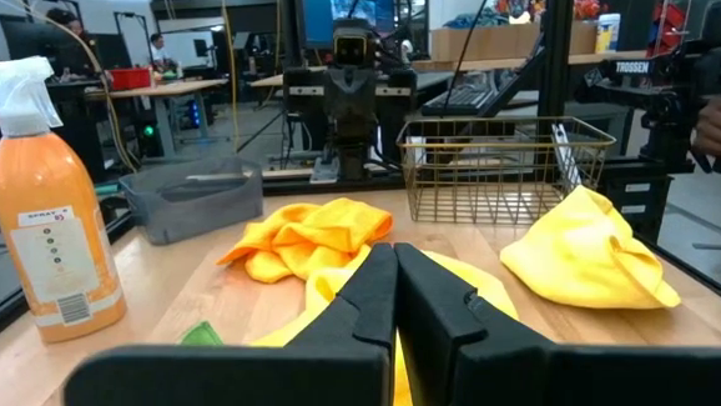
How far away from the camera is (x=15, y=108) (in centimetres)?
33.4

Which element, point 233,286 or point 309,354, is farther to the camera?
point 233,286

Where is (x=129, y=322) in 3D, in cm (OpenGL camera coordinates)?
(-23.8, -12.3, -41.2)

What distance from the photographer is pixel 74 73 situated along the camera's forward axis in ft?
13.786

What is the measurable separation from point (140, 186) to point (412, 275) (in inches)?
26.14

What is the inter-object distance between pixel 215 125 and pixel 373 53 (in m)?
5.453

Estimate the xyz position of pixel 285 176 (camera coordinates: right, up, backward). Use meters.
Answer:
(-0.154, 0.054, -0.824)

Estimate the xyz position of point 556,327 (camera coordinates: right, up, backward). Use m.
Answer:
(0.179, -0.114, -0.370)

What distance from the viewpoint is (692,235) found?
91.15 inches

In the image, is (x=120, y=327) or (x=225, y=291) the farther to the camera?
(x=225, y=291)

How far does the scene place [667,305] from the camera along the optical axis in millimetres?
356

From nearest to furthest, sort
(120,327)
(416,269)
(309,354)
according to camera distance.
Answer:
1. (309,354)
2. (416,269)
3. (120,327)

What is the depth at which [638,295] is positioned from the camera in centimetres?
35.1

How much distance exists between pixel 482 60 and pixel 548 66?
71.05 inches

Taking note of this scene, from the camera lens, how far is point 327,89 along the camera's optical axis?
1.844ft

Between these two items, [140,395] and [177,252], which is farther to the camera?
[177,252]

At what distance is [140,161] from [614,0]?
4.734 meters

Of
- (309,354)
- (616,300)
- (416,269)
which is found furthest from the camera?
(616,300)

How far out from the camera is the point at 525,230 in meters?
0.569

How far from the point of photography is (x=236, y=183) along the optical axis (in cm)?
71.1

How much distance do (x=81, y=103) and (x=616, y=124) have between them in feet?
15.570

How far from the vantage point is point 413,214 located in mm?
636

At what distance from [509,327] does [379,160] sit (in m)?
0.770
